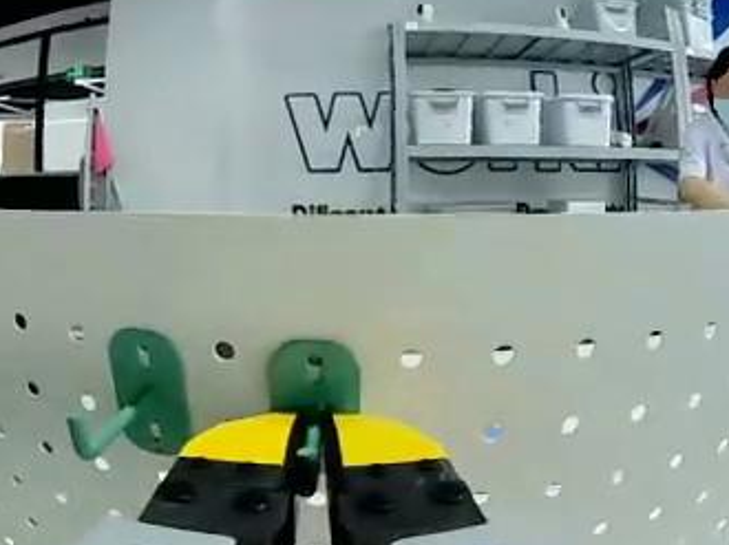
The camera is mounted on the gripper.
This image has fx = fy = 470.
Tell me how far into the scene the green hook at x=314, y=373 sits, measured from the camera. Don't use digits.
five inches
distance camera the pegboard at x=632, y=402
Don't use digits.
five inches
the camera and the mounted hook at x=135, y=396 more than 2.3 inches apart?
yes
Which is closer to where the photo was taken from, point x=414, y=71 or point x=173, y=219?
point x=173, y=219
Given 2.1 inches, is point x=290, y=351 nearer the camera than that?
no
